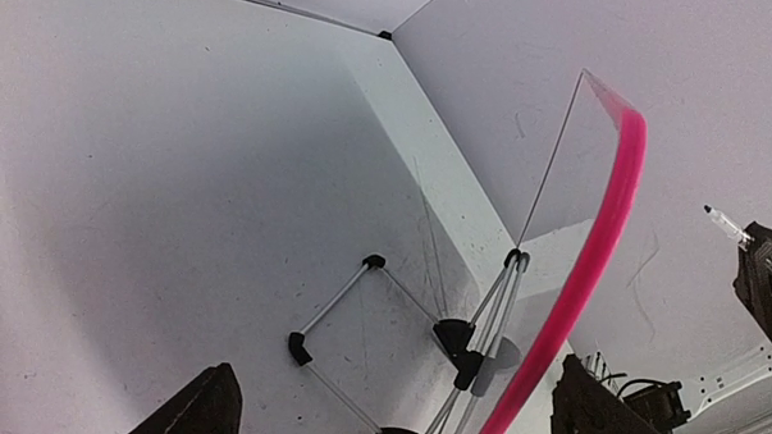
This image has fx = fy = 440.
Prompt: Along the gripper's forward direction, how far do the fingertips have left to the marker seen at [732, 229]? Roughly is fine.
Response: 12 cm more.

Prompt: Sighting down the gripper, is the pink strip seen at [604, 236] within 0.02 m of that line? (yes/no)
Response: no

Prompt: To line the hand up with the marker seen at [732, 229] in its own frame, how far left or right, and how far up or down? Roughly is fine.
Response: Shift 21 cm right and 4 cm down.

